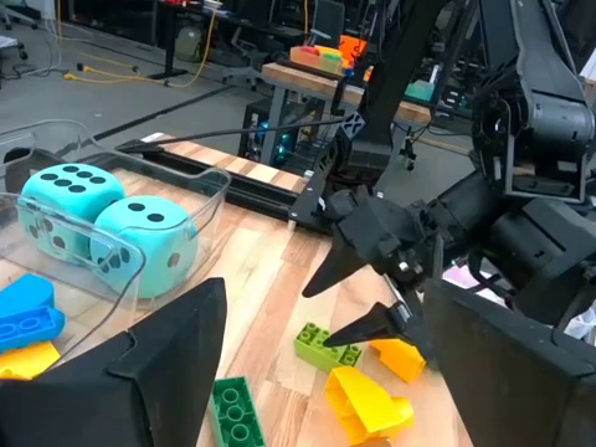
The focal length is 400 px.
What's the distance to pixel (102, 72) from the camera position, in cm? 401.8 centimeters
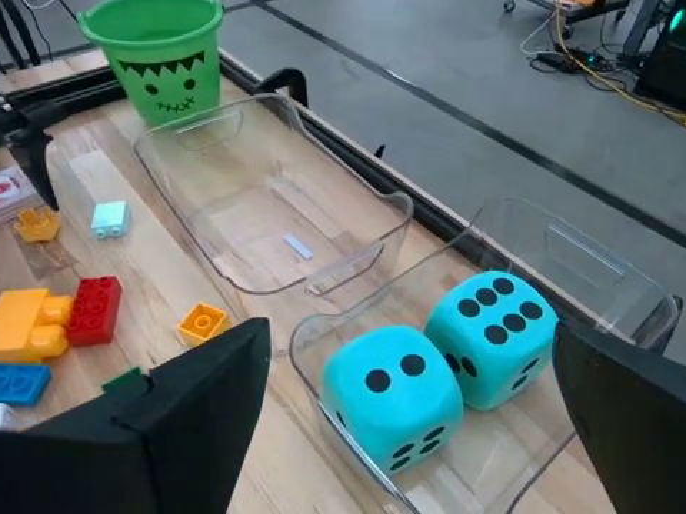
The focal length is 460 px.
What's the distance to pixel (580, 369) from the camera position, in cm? 9.1 centimeters
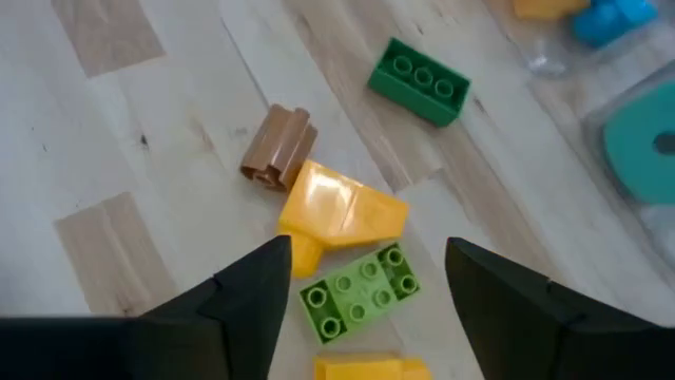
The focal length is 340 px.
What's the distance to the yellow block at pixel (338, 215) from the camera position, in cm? 18.0 centimeters
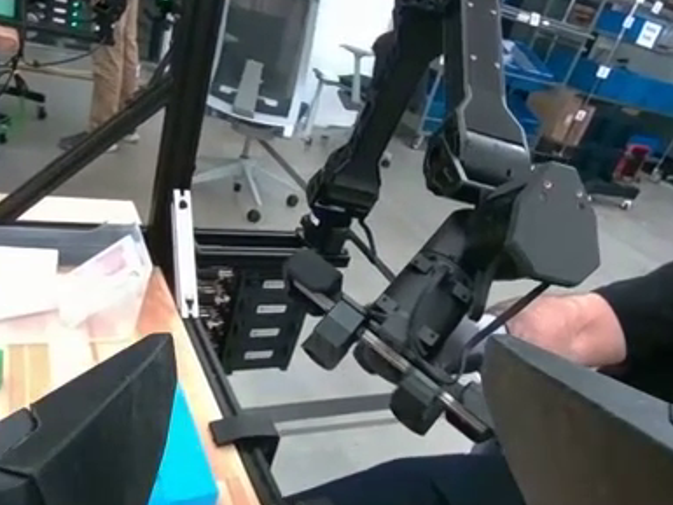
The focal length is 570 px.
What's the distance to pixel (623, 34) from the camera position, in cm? 513.1 centimeters
